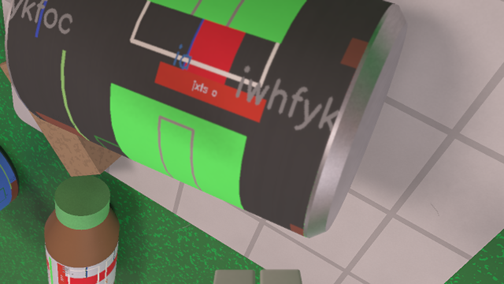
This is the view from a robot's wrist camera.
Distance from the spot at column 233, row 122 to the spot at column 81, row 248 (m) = 0.194
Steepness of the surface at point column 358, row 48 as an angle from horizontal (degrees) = 60
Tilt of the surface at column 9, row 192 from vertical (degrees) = 1
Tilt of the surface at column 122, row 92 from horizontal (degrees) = 13
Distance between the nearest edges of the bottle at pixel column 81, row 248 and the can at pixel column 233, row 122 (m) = 0.088
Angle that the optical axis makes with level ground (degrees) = 46
